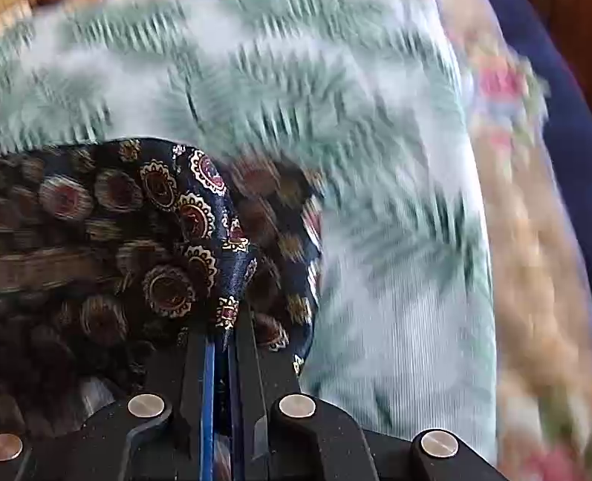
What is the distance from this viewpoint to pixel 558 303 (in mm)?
460

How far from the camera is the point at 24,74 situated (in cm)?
37.7

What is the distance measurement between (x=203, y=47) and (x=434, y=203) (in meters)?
0.254

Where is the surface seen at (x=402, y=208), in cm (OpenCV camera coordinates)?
(5.8, -1.6, 24.3)

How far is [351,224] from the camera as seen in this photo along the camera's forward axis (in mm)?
237

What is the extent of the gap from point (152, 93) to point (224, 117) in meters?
0.073

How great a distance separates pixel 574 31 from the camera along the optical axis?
146.4 centimetres

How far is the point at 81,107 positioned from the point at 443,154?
0.896 feet

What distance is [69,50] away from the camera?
39.7cm

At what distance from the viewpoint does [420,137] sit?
0.279 metres

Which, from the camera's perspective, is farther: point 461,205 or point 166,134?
point 166,134

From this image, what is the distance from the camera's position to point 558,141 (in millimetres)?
664

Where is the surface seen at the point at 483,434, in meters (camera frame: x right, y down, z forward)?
(0.081, 0.082, 0.170)

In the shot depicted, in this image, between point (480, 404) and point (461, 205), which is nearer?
point (480, 404)

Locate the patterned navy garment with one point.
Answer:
[73,228]

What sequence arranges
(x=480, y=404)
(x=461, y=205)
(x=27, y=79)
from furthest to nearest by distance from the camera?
(x=27, y=79)
(x=461, y=205)
(x=480, y=404)

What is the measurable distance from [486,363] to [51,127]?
1.094 ft

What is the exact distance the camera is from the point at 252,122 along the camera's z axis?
0.298 meters
